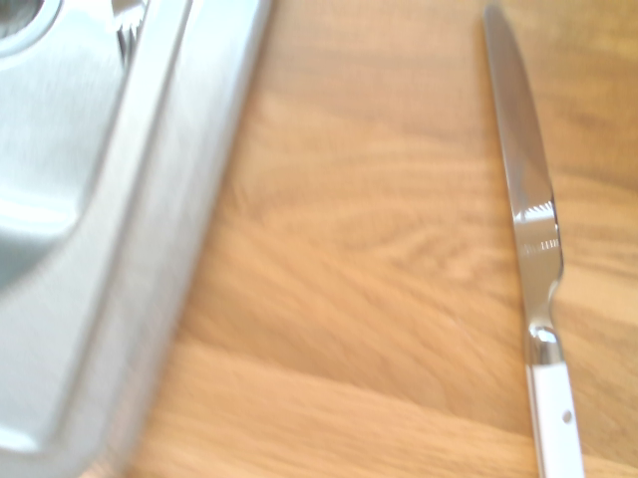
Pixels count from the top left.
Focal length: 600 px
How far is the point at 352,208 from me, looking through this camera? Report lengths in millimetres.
224
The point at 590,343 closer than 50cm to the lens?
yes
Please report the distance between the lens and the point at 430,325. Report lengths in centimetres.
22.5
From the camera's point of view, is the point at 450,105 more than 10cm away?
yes
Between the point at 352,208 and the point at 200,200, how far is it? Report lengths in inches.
2.2
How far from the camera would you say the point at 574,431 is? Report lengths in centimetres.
21.9
